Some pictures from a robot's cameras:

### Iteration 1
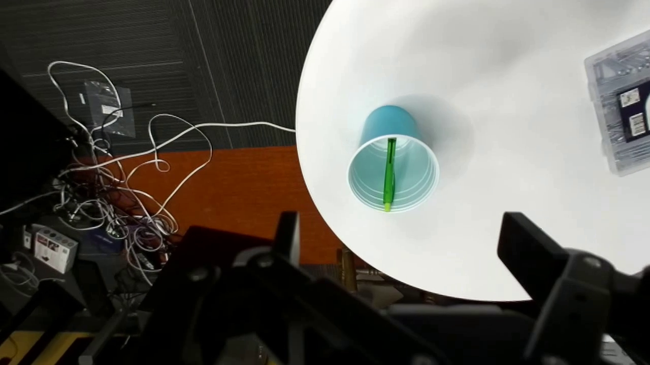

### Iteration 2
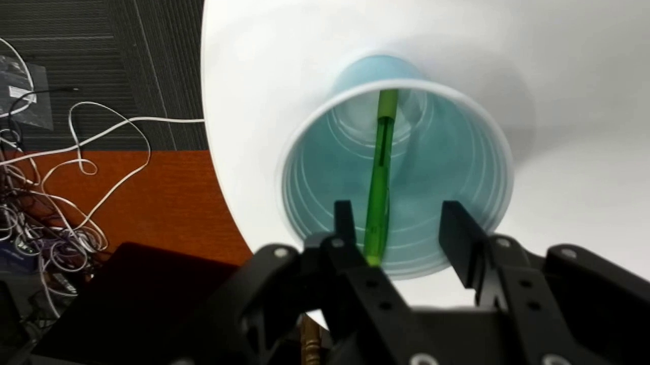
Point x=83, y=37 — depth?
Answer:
About 913 mm.
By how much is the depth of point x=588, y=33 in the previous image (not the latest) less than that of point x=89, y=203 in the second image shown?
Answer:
783 mm.
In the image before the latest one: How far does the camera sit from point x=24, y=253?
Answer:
About 1734 mm.
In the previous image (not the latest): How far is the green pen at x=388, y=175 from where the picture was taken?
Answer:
About 420 mm.
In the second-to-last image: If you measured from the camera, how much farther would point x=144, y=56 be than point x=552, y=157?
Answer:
About 684 mm.
